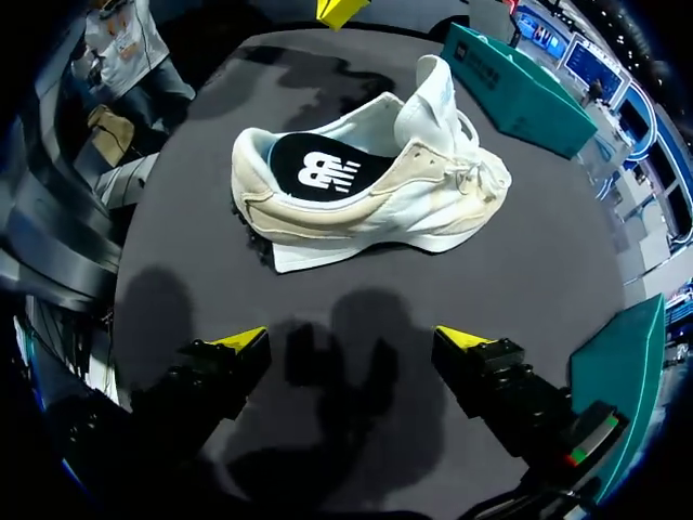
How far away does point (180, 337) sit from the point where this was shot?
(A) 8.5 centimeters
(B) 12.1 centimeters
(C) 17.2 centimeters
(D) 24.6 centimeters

C

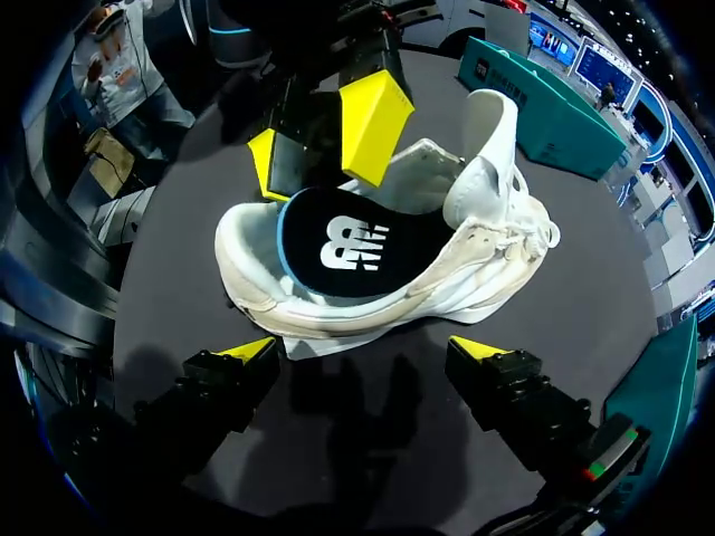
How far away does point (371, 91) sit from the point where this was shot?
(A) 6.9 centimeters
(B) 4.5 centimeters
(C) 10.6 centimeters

A

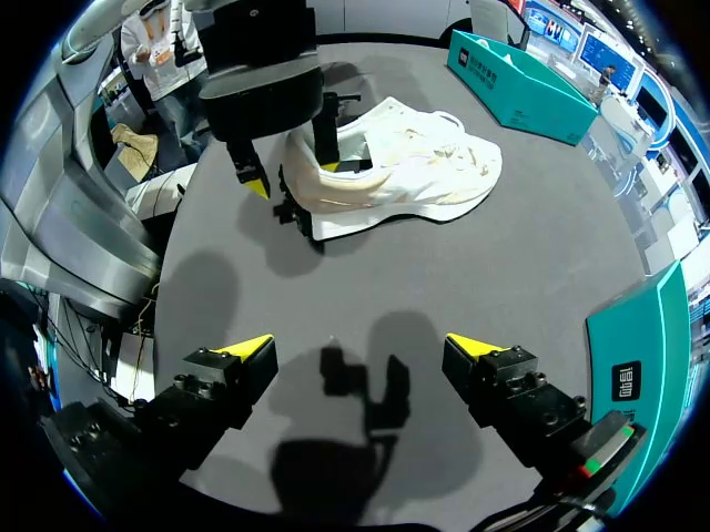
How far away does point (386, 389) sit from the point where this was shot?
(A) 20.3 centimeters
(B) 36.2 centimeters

A

